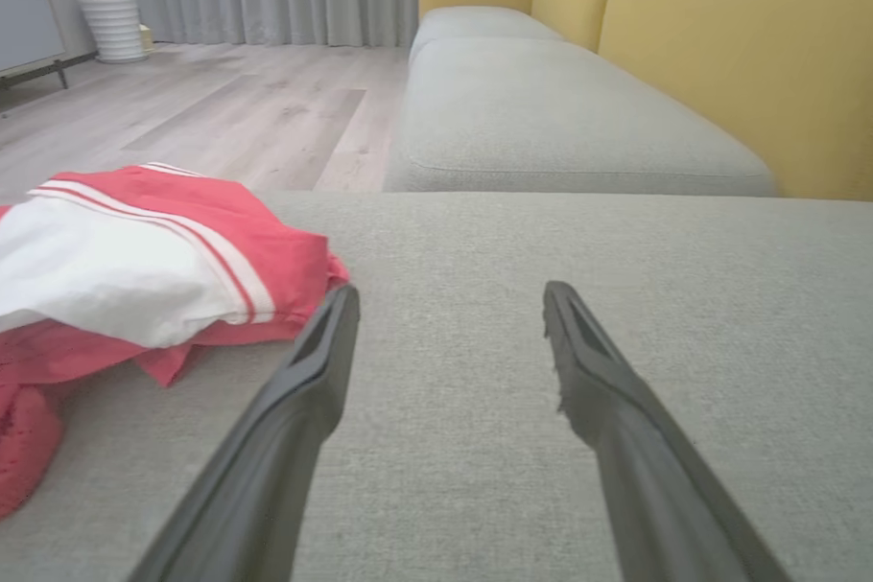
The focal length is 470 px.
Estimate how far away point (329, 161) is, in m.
1.55
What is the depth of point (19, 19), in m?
1.96
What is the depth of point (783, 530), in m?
0.19
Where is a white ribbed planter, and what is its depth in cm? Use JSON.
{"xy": [113, 17], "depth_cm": 276.0}
